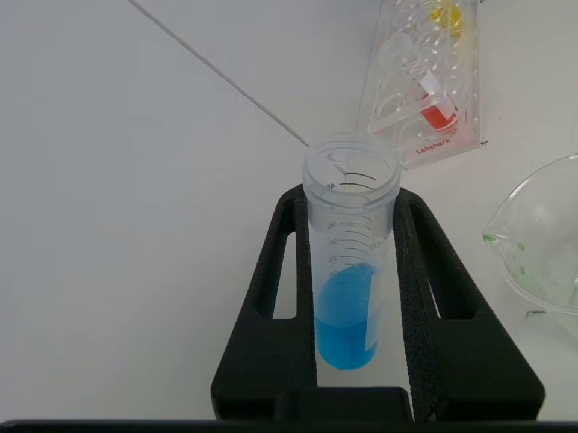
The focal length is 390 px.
The camera depth at point <440, 110> is 34.5 centimeters.
Point <397, 125> lies at roughly 37.4 centimeters from the camera.
The camera is separated from point <167, 231> by 33.5 centimeters.
